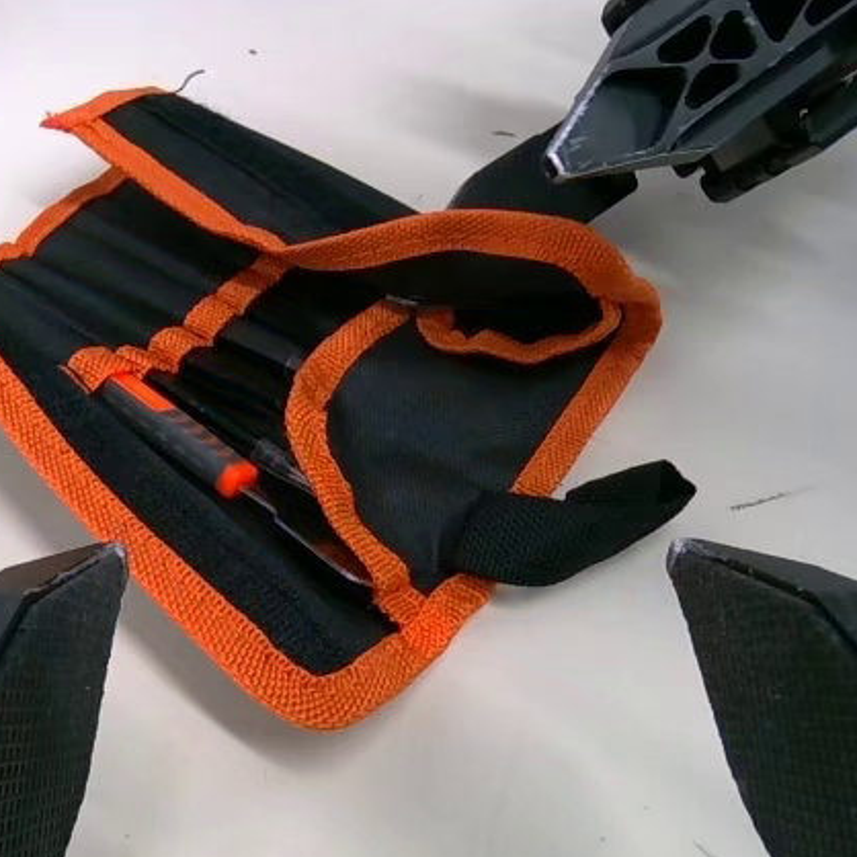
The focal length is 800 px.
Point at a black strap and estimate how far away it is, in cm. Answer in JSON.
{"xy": [568, 521], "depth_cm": 17.0}
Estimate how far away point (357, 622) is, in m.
0.16
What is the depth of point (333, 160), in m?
0.24
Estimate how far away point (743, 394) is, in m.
0.19
